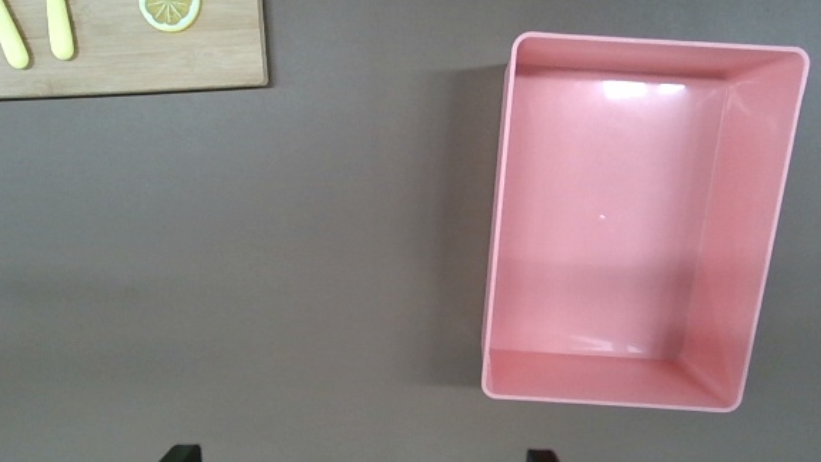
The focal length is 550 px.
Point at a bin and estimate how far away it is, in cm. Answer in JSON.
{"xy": [757, 229], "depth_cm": 48.5}
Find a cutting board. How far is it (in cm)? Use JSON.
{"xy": [161, 57], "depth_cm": 53.8}
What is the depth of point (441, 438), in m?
0.62
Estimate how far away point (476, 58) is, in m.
0.54
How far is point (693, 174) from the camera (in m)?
0.55
